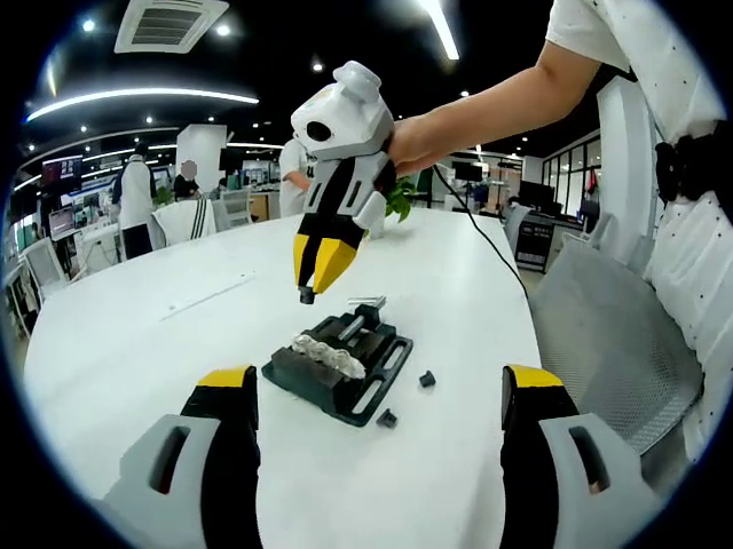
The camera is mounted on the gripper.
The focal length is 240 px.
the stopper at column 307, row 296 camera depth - 0.206 metres
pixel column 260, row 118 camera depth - 4.407 metres
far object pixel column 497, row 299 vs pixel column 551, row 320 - pixel column 497, row 299
